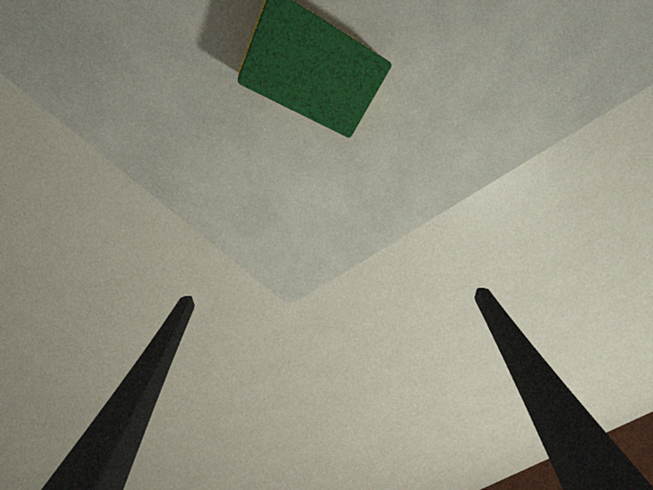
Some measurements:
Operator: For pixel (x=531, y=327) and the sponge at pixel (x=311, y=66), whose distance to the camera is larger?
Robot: Pixel (x=531, y=327)
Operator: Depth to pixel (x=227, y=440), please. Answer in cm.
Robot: 59.8 cm
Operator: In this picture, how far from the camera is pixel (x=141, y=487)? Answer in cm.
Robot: 65.5 cm
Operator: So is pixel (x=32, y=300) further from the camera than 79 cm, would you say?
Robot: Nope
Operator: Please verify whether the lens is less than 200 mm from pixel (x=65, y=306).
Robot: Nope
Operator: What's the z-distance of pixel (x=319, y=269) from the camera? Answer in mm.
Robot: 392 mm
